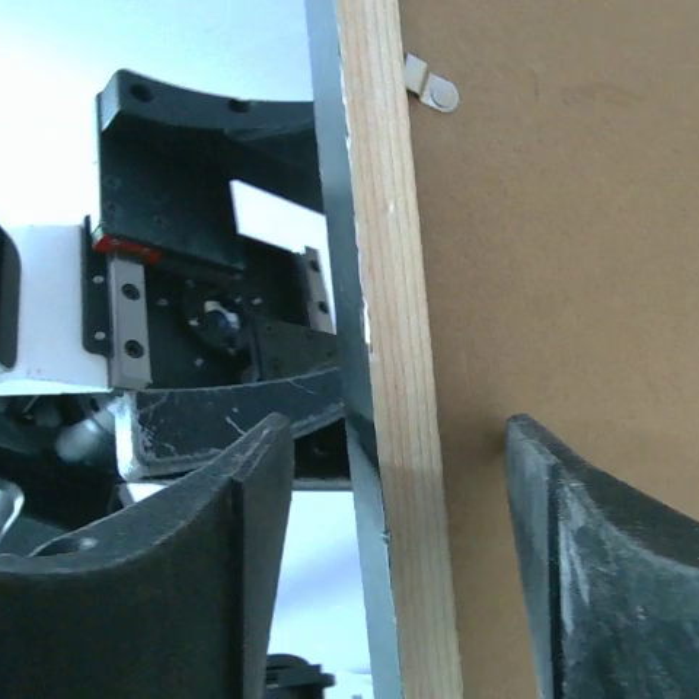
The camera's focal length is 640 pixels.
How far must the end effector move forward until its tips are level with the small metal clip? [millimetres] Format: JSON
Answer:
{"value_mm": 55}
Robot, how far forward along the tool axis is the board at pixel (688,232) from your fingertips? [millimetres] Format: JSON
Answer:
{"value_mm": 50}
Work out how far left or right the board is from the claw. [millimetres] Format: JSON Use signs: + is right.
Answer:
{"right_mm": 77}
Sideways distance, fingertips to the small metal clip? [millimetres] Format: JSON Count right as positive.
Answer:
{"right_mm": 6}
